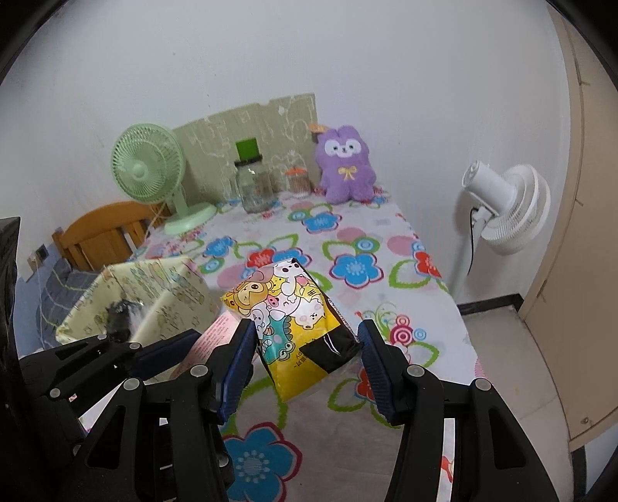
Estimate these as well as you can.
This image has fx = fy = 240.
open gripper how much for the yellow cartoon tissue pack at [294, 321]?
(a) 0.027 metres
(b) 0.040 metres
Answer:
b
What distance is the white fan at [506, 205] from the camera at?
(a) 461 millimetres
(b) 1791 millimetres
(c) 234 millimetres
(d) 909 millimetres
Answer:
a
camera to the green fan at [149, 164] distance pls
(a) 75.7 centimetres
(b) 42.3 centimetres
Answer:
b
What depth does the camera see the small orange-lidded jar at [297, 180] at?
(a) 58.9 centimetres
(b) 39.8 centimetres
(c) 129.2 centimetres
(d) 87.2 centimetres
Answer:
a
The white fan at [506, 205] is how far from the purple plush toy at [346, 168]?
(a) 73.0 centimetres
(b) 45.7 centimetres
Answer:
b
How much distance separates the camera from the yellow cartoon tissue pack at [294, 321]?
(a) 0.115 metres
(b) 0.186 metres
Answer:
a
